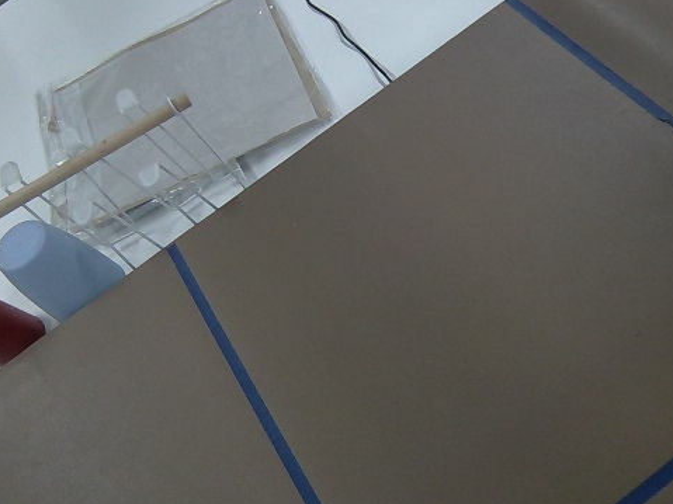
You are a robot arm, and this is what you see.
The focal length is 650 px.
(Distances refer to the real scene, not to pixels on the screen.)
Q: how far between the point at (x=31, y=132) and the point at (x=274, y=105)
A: 0.361m
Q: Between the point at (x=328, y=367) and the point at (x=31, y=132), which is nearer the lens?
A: the point at (x=328, y=367)
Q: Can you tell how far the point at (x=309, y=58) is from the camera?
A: 0.816m
